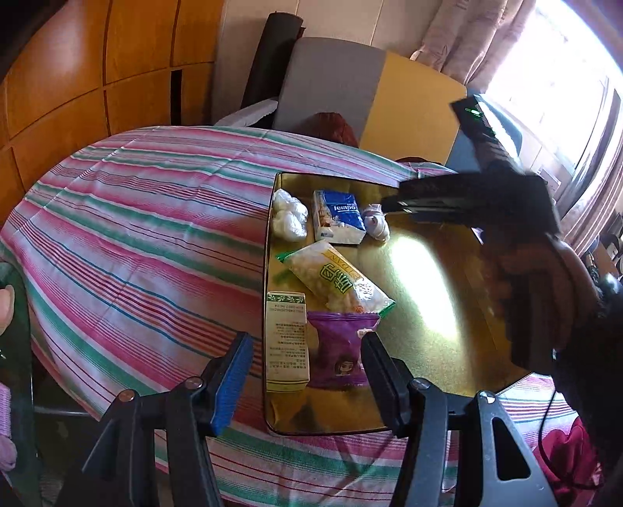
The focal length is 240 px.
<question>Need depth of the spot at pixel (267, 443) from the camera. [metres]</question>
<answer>0.140</answer>
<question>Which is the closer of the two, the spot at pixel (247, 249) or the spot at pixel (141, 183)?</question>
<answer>spot at pixel (247, 249)</answer>
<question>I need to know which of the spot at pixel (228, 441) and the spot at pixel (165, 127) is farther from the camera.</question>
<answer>spot at pixel (165, 127)</answer>
